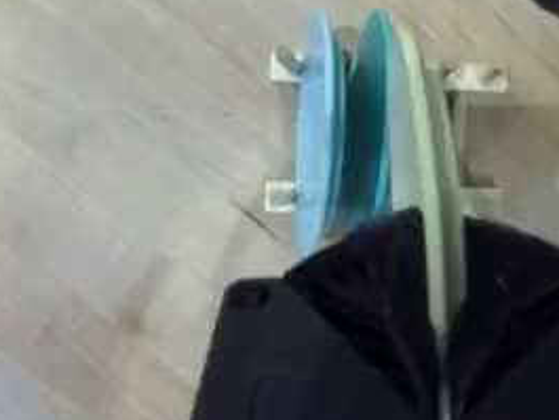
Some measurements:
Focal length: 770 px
Between the point at 332,163 and the point at 230,250, the nearer to the camera turns out to be the point at 332,163.
From the viewpoint of this photo, the rack seen at 475,81 is 40 cm away.
The depth of the point at 260,104 is 43 cm.
The distance from the camera to the point at 193,262 comes out to 43 cm.
The point at 108,117 sits 43 cm from the camera.
